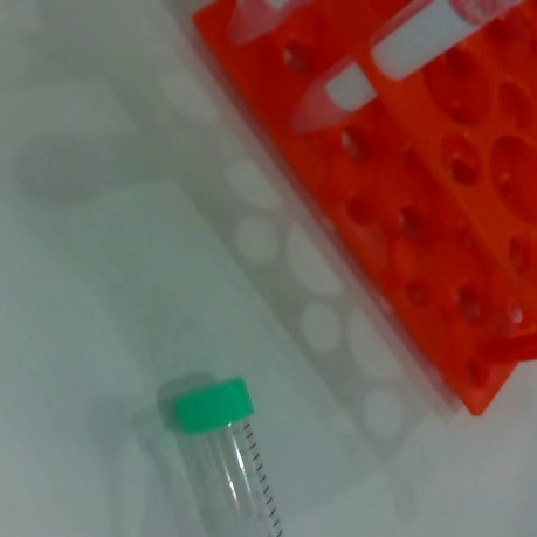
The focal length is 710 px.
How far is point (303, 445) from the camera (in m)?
0.225
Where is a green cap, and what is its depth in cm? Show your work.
Position in the image: (206, 410)
Endpoints: (177, 420), (250, 395)
Size in the image = √((250 − 177)² + (420 − 395)²) = 77 px
Real size ≈ 2.2 cm
Depth = focal length × real size / size in the image = 710 × 2.2 / 77 = 20.3 cm
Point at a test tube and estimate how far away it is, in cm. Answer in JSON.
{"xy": [238, 509], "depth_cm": 20.9}
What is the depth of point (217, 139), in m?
0.234
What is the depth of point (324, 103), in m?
0.216
